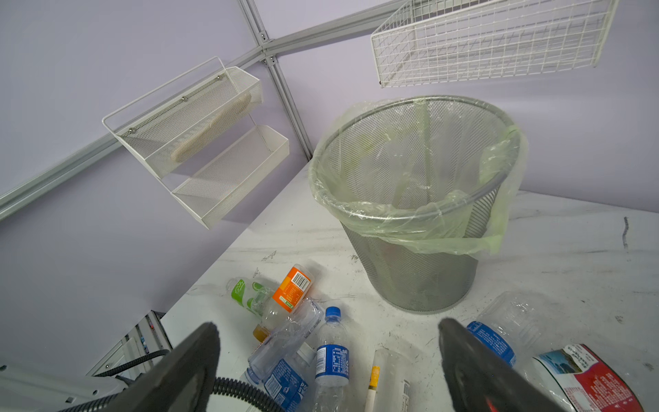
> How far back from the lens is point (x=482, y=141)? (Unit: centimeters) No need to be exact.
33
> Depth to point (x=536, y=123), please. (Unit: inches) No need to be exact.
18
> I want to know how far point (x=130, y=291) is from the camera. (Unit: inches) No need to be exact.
25
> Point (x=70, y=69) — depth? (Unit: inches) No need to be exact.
18
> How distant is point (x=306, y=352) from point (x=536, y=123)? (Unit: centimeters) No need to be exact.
60
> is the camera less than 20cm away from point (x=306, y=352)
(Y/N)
N
